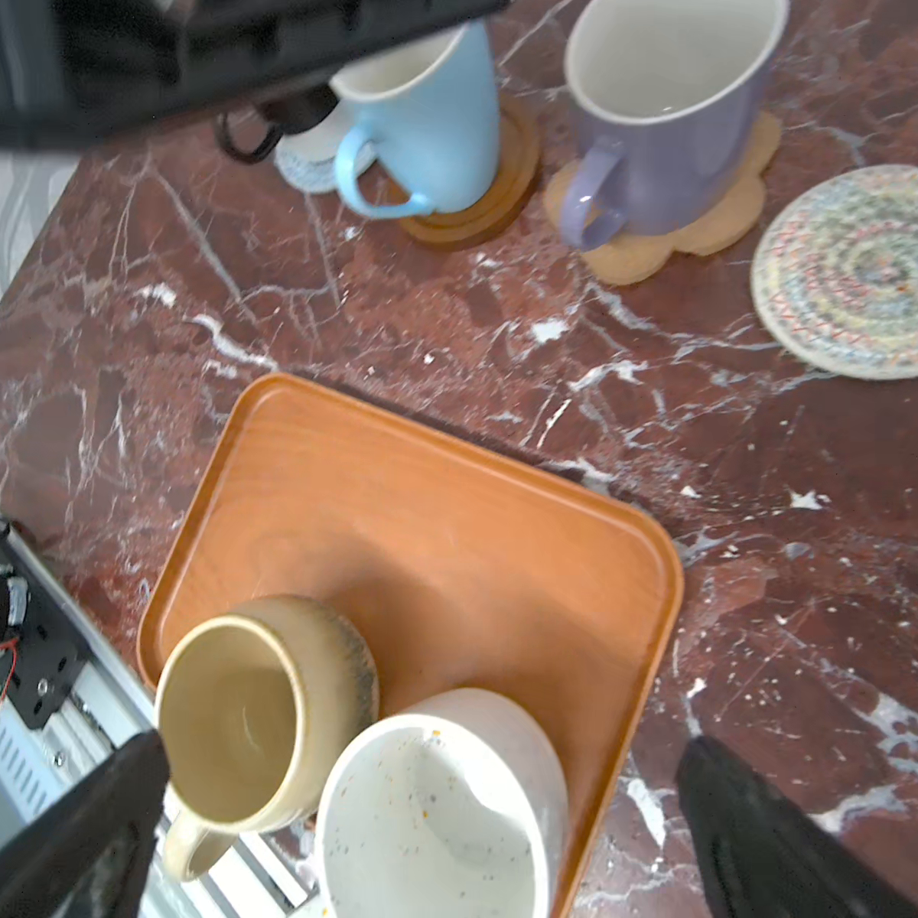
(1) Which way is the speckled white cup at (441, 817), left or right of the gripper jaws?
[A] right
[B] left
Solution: A
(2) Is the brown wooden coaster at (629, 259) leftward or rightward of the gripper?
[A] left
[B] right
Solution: B
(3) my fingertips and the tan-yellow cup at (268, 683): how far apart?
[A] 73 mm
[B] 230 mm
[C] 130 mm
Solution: B
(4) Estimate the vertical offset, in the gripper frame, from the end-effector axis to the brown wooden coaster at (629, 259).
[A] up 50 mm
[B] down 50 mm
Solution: A
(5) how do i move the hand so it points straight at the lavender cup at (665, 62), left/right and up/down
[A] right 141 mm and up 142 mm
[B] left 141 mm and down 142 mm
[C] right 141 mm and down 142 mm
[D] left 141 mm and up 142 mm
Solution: A
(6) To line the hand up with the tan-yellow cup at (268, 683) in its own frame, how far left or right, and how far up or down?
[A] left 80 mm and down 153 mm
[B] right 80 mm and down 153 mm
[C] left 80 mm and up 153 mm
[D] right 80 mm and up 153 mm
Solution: A
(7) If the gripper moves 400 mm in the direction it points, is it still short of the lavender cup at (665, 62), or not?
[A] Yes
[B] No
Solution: B
